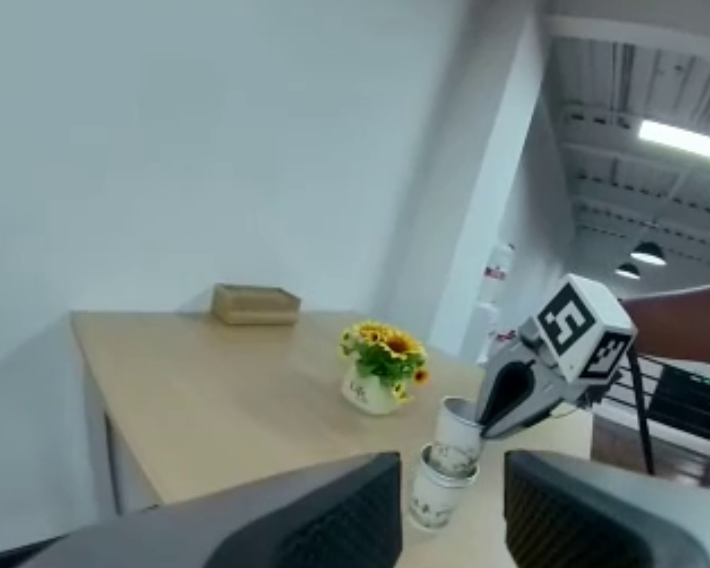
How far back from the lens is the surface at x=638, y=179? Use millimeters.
Somewhere near 2853 millimeters.
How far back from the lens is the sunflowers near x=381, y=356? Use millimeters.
Somewhere near 616 millimeters.
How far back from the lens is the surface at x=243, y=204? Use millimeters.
Somewhere near 947 millimeters.
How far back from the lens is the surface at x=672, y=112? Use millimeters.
Somewhere near 1744 millimeters.
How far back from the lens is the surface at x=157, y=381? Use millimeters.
Somewhere near 568 millimeters.
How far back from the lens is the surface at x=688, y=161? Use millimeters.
Somewhere near 1976 millimeters.
